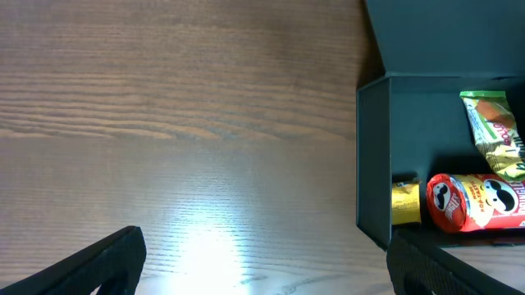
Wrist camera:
(1) Approaching the yellow packet at pixel x=405, y=189 to sweep it apart from the green packet at pixel x=498, y=142: come at it from the right or left, in camera terms?
Solution: Right.
(2) If the arm carries something sideways from the yellow packet at pixel x=405, y=189 to the green packet at pixel x=498, y=142, which direction does it move across the picture, right or left?
Solution: Right.
(3) If you read the photo like a line of English text, does the can at pixel x=474, y=201 come after or before the middle?
Solution: After.
(4) Moving your eyes upward from the bottom of the picture, which do you hit first: the yellow packet at pixel x=405, y=189 or the green packet at pixel x=498, y=142?
Solution: The yellow packet.
